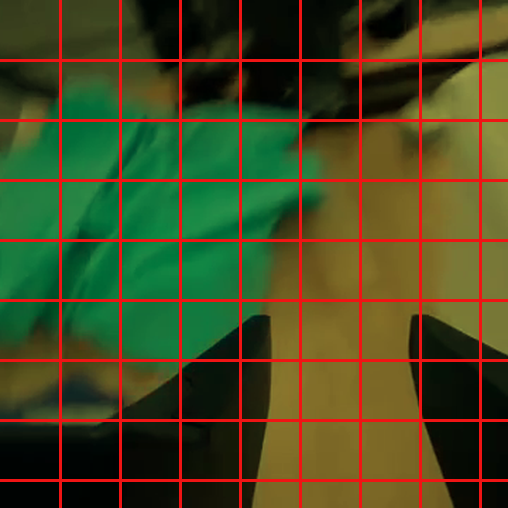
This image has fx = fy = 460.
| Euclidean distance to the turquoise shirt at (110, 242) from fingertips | 322 mm |
